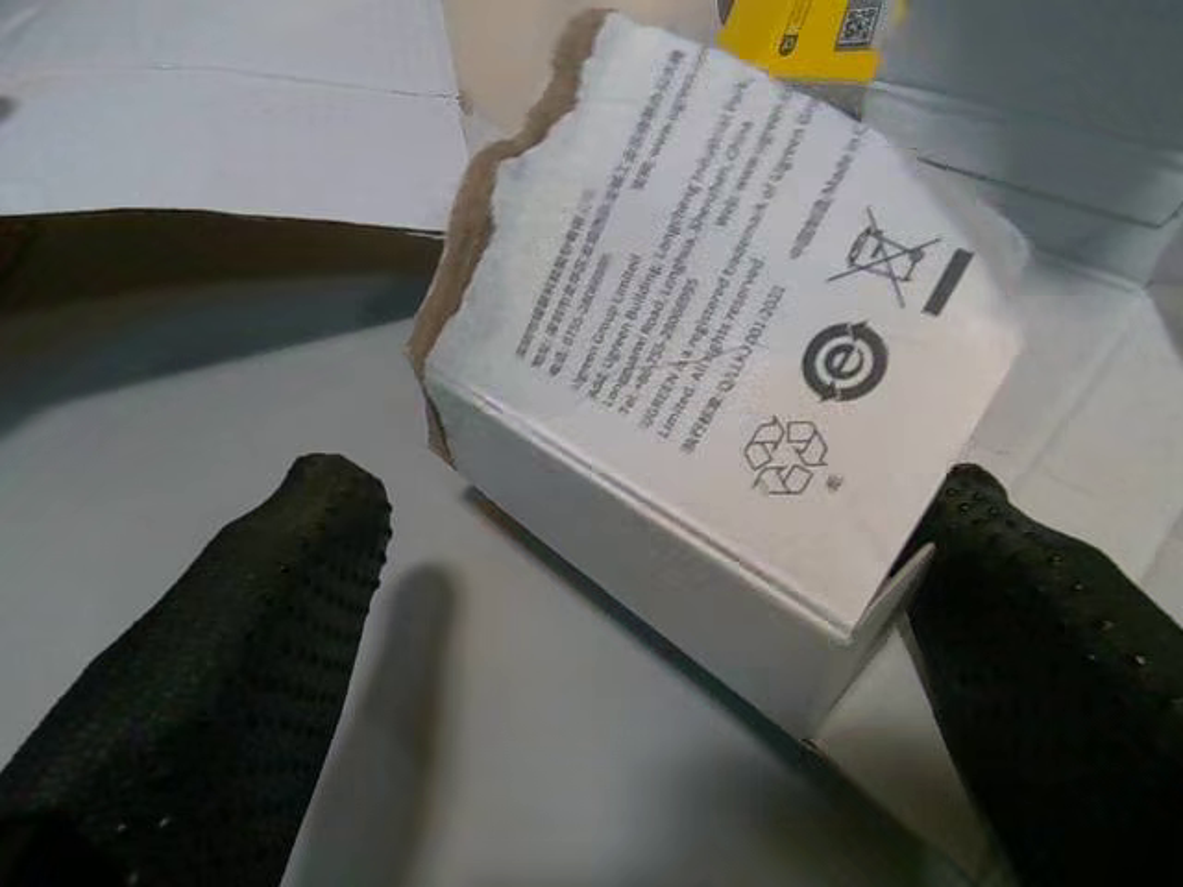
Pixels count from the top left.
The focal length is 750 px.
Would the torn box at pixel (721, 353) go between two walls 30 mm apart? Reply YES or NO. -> NO
